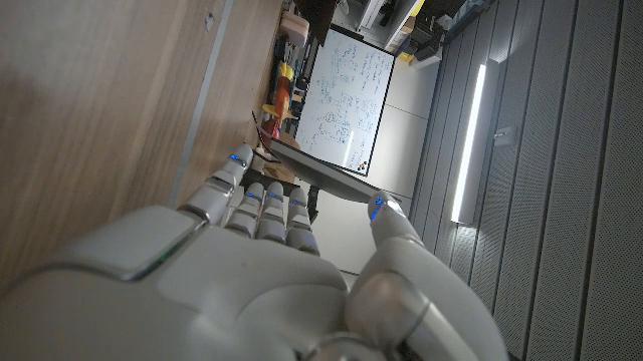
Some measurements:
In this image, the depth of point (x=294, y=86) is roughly 96 centimetres.
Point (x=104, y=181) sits 15 centimetres from the camera.
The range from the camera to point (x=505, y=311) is 131 centimetres.
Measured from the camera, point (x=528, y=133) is 142 centimetres away.
